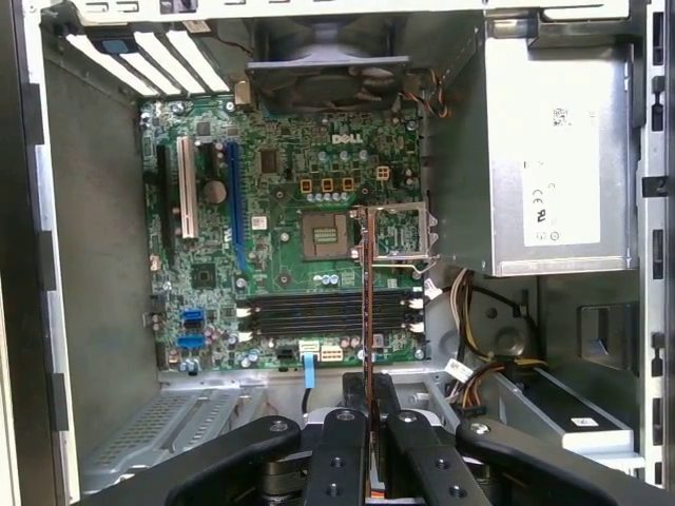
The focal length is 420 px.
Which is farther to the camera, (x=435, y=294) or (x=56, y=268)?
(x=435, y=294)

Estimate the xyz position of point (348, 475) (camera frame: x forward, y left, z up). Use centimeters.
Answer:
(8.2, -0.2, -4.3)

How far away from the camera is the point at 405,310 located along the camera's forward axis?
370 mm

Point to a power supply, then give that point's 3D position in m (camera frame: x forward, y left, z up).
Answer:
[560,158], at (0.228, -0.122, 0.055)

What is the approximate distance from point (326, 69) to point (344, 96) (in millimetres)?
50

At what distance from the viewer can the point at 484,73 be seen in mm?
227

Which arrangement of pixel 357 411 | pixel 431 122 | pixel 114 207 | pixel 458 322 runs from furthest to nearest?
pixel 458 322
pixel 431 122
pixel 114 207
pixel 357 411

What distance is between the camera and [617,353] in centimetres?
23.5

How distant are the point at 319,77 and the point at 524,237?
0.152 meters

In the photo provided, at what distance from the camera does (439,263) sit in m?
0.385

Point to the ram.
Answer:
[366, 284]

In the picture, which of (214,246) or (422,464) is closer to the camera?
(422,464)

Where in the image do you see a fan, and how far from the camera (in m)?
[328,74], 0.246 m

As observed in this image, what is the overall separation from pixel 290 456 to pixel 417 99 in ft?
0.972

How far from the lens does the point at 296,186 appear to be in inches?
14.55

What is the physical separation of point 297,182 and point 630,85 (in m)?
0.244

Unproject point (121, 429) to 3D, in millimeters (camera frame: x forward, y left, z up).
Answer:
(312, 164, -130)

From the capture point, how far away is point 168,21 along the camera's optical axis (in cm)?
21.1

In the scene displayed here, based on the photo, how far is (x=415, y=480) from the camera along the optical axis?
0.083 meters

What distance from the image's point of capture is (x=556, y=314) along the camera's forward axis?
35.2 centimetres
